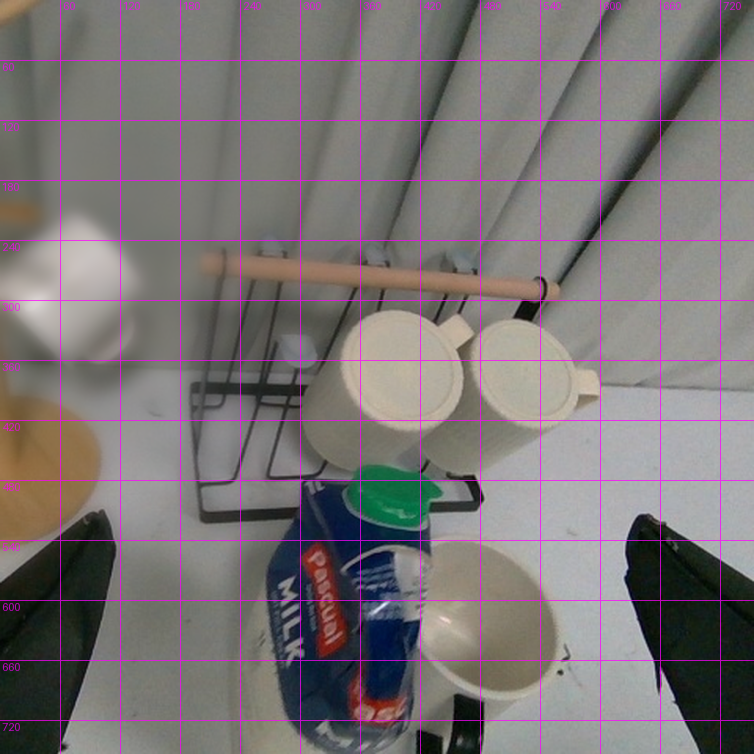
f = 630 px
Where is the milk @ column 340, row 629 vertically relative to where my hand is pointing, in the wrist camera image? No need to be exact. 14 cm down
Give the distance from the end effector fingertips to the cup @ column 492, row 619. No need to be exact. around 32 cm
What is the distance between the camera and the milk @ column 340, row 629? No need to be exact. around 25 cm
